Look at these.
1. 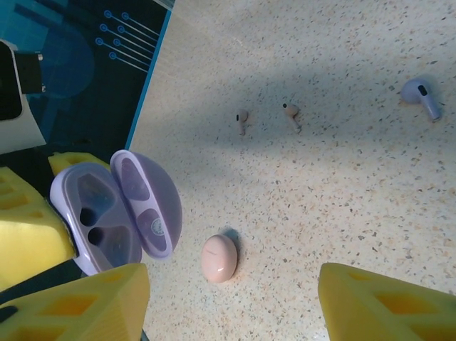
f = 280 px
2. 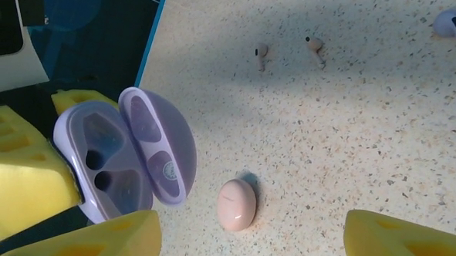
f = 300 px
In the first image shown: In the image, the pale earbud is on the right.
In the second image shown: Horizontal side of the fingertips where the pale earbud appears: right
